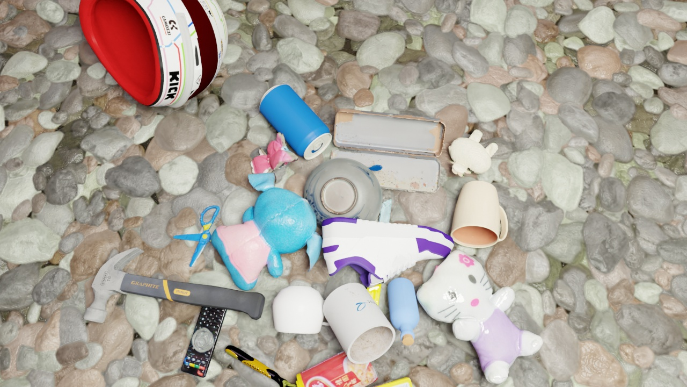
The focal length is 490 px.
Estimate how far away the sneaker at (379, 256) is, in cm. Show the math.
Edge pixels: (322, 234), (453, 247)
Physical size across the view ≈ 22.9 cm
Size in pixels = √((453 - 322)² + (247 - 234)²) = 132 px
Depth = focal length × physical size / size in pixels = 490 × 22.9 / 132 = 85.0 cm
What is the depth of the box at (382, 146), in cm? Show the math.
Edge pixels: (332, 139), (442, 150)
Physical size across the view ≈ 21.5 cm
Size in pixels = √((442 - 332)² + (150 - 139)²) = 111 px
Depth = focal length × physical size / size in pixels = 490 × 21.5 / 111 = 94.9 cm
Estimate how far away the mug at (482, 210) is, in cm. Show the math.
Edge pixels: (479, 180), (479, 248)
Physical size across the view ≈ 12.4 cm
Size in pixels = 248 - 180 = 68 px
Depth = focal length × physical size / size in pixels = 490 × 12.4 / 68 = 89.4 cm
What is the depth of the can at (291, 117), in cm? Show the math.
Edge pixels: (266, 91), (322, 151)
Physical size across the view ≈ 16.2 cm
Size in pixels = √((322 - 266)² + (151 - 91)²) = 82 px
Depth = focal length × physical size / size in pixels = 490 × 16.2 / 82 = 96.8 cm
